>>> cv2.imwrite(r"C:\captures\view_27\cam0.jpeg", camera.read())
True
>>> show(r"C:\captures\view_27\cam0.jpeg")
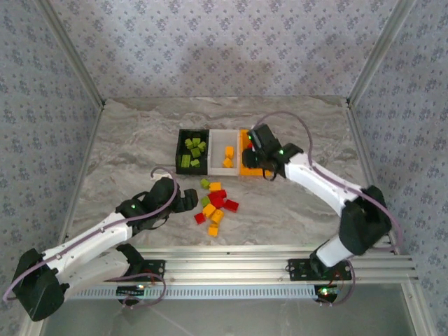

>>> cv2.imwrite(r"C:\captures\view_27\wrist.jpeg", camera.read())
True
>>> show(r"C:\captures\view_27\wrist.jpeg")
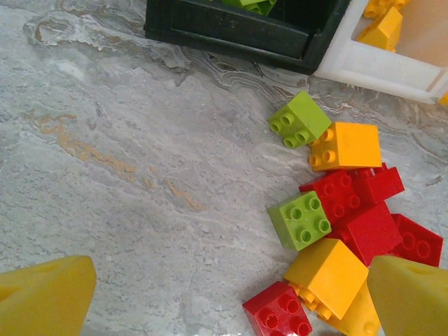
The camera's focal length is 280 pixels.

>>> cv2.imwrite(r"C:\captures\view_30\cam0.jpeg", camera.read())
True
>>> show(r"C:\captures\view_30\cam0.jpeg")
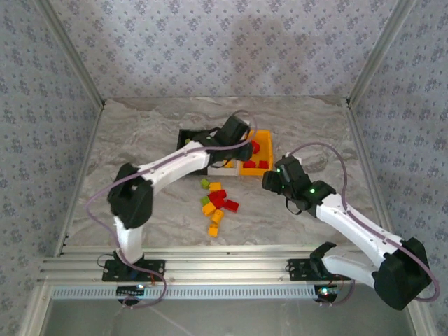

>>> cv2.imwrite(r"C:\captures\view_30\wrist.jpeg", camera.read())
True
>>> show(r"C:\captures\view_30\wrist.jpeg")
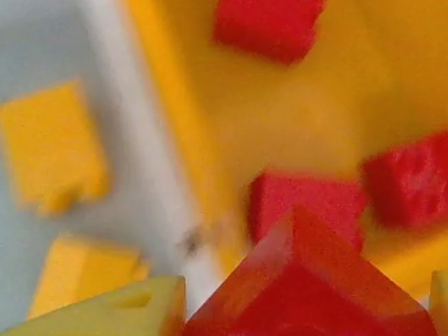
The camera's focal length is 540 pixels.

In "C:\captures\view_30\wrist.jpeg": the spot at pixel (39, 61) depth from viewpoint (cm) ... 24.2
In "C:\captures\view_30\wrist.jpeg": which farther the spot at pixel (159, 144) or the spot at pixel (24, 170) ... spot at pixel (24, 170)
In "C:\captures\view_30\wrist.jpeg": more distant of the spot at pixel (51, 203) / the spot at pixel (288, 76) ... spot at pixel (288, 76)
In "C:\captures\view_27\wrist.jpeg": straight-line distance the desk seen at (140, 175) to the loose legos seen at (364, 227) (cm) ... 15.4
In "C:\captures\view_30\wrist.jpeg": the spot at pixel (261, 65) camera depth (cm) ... 24.6
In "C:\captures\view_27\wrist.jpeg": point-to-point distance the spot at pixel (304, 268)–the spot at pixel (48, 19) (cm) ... 23.4
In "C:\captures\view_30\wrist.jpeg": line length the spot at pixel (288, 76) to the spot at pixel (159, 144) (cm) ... 10.2
